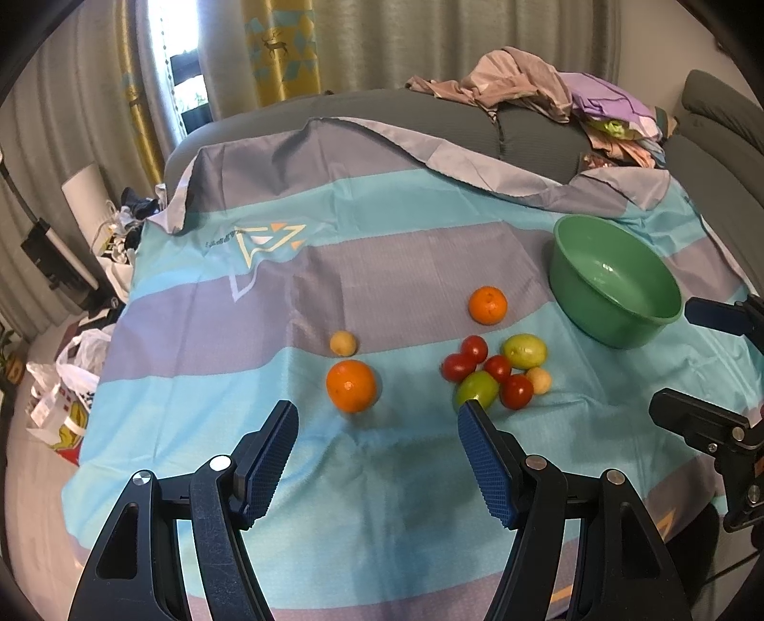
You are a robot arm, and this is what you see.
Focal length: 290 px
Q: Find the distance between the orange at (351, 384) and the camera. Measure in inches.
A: 9.2 in
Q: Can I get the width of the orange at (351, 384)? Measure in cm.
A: 4.1 cm
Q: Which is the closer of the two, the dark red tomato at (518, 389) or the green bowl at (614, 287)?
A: The dark red tomato
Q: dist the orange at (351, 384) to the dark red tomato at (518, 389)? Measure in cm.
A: 14.5 cm
